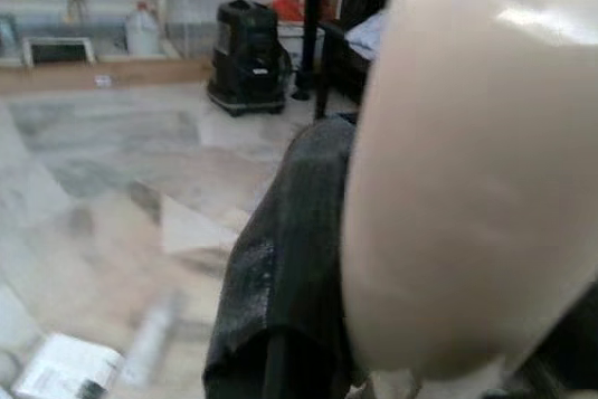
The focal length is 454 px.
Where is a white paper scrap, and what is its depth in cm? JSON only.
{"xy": [66, 370], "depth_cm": 80.3}
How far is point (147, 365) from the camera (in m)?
0.870
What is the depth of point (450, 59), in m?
0.063
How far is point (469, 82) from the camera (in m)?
0.062
